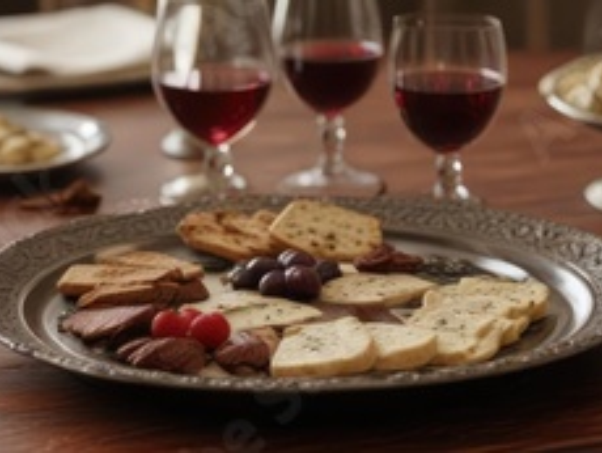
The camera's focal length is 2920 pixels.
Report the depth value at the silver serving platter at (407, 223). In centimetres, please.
approx. 182.0 cm
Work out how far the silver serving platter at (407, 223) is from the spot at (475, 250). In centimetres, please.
approx. 5.7 cm
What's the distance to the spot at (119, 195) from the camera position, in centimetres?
approx. 199.0 cm
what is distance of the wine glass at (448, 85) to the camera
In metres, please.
approx. 1.857 m
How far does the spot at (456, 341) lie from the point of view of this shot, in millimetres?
approx. 1562 mm
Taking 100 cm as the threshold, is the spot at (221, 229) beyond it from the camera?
yes
